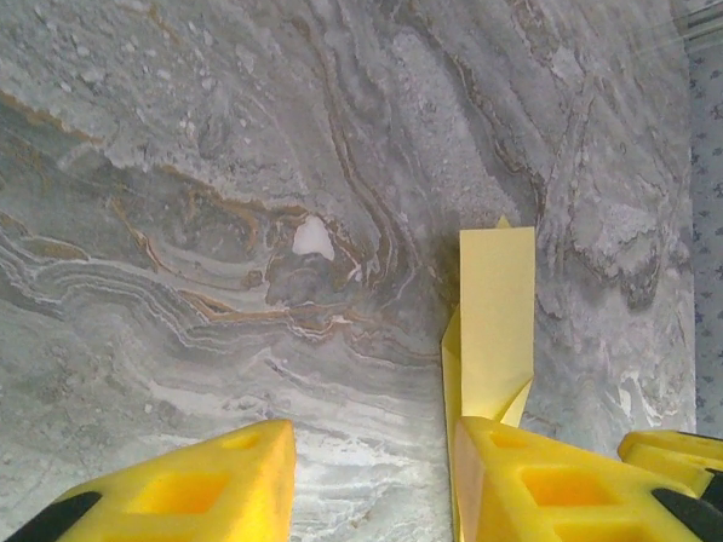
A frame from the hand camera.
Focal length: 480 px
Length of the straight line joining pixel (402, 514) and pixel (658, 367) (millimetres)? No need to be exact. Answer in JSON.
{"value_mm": 386}
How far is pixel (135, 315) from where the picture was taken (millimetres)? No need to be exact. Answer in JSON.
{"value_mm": 154}
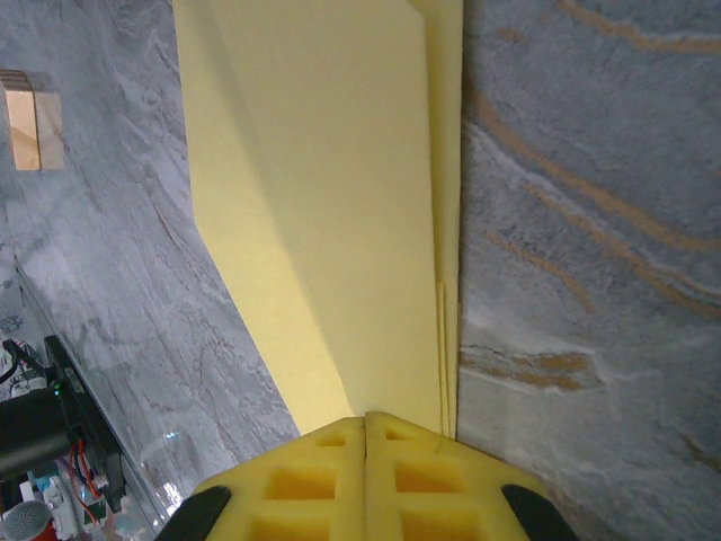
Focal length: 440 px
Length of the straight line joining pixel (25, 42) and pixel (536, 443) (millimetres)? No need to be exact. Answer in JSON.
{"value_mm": 351}
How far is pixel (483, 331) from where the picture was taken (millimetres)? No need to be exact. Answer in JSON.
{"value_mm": 70}
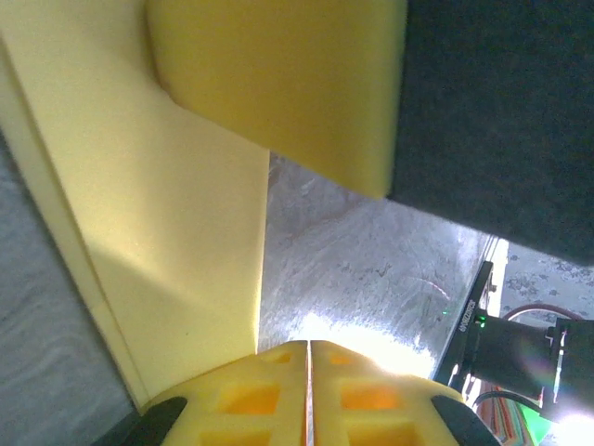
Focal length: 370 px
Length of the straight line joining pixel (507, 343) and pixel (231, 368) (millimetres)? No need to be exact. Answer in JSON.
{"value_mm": 323}
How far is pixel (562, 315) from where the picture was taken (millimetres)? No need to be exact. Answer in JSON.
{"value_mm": 356}
